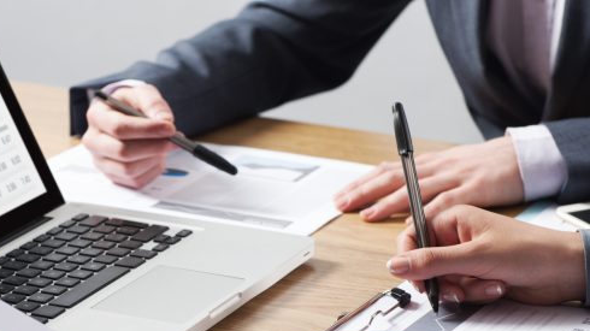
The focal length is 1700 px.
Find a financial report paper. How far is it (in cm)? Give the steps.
Position in the image: (222, 193)
Edges: (55, 178), (366, 171)
Apparent span = √((366 − 55)² + (178 − 171)²) = 311 px
True span ≈ 28.0 cm
Distance = focal length × true span ÷ apparent span = 1700 × 28.0 ÷ 311 = 153.1 cm
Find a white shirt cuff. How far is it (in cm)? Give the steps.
Position in the image: (538, 161)
Edges: (527, 125), (550, 196)
Apparent span = √((550 − 527)² + (196 − 125)²) = 75 px
True span ≈ 6.4 cm
Distance = focal length × true span ÷ apparent span = 1700 × 6.4 ÷ 75 = 145.1 cm
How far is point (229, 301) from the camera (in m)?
1.28
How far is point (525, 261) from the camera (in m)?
1.27
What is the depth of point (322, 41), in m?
1.79
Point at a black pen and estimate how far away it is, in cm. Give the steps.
Position in the image: (413, 191)
Edges: (396, 102), (435, 312)
Apparent span = √((435 − 396)² + (312 − 102)²) = 214 px
True span ≈ 16.1 cm
Distance = focal length × true span ÷ apparent span = 1700 × 16.1 ÷ 214 = 127.9 cm
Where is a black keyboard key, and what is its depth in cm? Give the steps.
Position in the image: (89, 287)
Edges: (53, 305), (127, 269)
Apparent span = √((127 − 53)² + (305 − 269)²) = 82 px
True span ≈ 6.2 cm
Distance = focal length × true span ÷ apparent span = 1700 × 6.2 ÷ 82 = 128.5 cm
